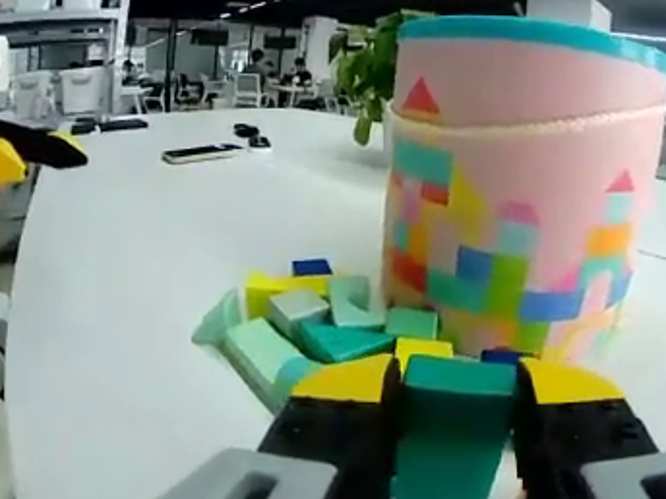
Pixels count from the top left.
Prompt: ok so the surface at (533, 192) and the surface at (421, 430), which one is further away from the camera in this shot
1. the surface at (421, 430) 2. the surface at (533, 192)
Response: 2

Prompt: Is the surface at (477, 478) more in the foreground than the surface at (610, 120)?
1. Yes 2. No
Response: 1

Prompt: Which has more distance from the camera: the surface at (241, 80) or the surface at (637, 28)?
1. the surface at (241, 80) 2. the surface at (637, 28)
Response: 1

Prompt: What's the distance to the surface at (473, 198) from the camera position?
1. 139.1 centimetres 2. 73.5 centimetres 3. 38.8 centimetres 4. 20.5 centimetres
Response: 4

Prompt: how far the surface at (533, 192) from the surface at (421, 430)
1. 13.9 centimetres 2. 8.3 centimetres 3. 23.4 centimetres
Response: 1

